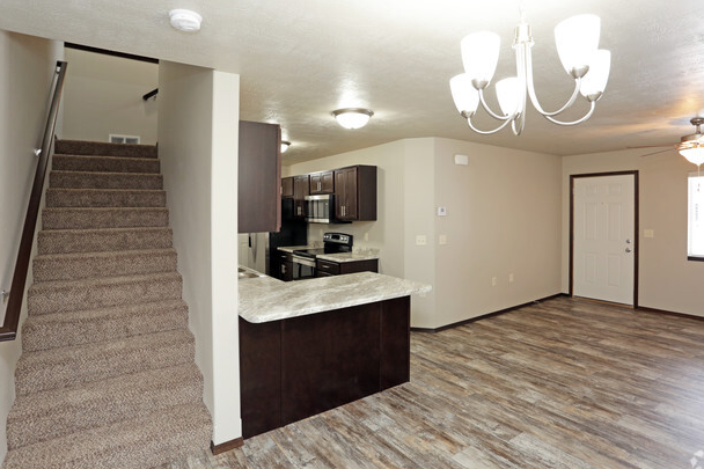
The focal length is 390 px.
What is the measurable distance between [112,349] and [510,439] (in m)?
2.73

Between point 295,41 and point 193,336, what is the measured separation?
2118mm

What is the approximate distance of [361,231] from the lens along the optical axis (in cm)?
580

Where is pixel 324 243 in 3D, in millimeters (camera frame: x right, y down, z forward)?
(-450, 150, 6456)

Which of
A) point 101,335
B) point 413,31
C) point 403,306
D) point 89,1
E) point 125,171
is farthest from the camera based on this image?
point 125,171

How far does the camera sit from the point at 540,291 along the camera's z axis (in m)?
6.40

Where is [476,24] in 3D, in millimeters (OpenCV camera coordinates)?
(594, -1002, 1883)

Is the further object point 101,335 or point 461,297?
point 461,297

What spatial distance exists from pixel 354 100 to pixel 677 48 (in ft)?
6.66

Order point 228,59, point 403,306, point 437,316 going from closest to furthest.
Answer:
point 228,59
point 403,306
point 437,316

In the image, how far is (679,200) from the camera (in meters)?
5.52

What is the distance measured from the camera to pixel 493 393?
10.9 feet

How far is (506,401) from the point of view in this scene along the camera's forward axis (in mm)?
3182

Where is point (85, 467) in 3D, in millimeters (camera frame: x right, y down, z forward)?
(-1459, 1271, 2142)

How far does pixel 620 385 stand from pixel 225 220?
11.7 ft

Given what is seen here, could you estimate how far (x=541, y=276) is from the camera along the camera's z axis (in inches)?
252

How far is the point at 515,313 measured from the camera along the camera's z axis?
5.80 meters

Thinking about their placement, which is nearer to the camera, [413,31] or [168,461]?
[413,31]

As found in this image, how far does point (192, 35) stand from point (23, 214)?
1.67 meters

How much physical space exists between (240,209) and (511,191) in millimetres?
4455

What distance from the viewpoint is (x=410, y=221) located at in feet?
16.5

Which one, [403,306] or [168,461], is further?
[403,306]

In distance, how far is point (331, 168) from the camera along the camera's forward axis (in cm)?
651
